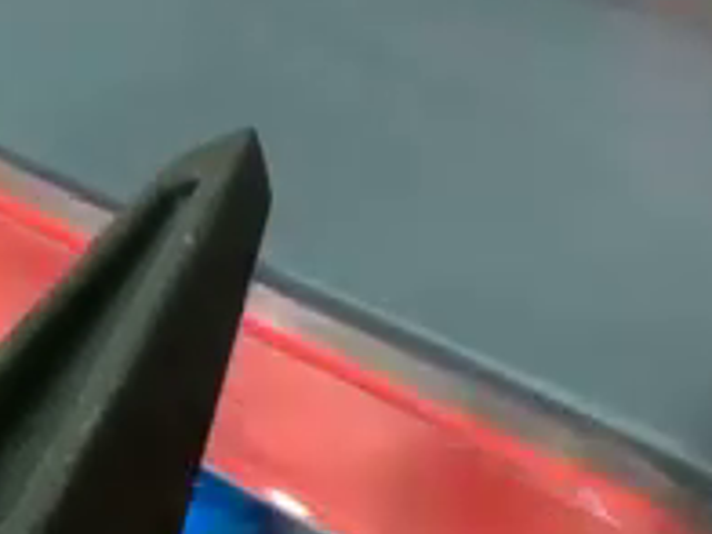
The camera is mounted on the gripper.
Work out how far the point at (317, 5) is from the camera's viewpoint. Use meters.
0.330 meters or so.
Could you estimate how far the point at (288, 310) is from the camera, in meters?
Somewhere near 0.253 meters.
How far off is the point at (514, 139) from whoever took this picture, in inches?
Around 10.8 inches.
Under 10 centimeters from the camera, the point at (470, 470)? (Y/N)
N
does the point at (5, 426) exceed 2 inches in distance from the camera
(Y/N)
Y
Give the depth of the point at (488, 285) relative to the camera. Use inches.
Depth: 9.6 inches.
